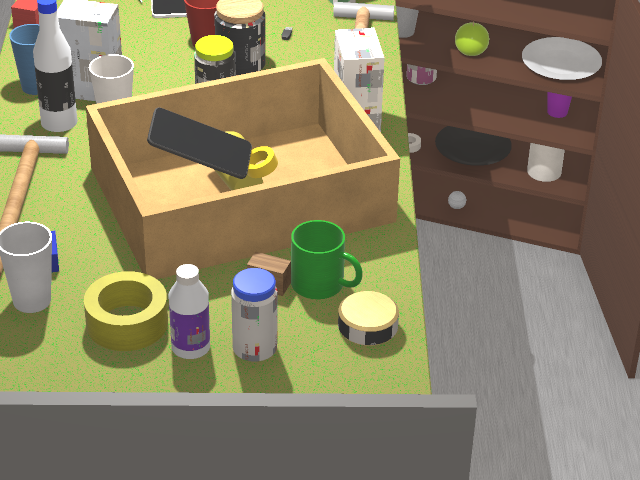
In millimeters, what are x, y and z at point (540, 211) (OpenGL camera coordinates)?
(556, 72, -3971)

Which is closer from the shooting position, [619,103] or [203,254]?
[203,254]

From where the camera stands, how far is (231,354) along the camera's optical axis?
2.181 m

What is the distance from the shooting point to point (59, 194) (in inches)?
96.89

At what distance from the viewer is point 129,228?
2.333 meters

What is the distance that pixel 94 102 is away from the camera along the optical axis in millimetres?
2664

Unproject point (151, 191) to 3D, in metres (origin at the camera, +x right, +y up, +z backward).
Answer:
(-0.264, 0.076, -2.466)

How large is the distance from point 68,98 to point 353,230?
0.536 m

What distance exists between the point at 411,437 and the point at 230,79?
3.098 feet

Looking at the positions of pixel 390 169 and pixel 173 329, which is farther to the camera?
pixel 390 169

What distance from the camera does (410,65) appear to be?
3.852 m

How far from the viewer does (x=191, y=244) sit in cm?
229.0

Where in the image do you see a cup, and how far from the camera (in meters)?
(111, 77), 2.545 meters

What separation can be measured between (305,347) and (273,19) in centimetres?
89.0

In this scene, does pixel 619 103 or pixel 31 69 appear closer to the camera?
pixel 31 69

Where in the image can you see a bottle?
(189, 314)

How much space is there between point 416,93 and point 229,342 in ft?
5.758

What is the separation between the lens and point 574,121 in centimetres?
376.0

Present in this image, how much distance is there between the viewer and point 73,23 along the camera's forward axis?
257.7cm
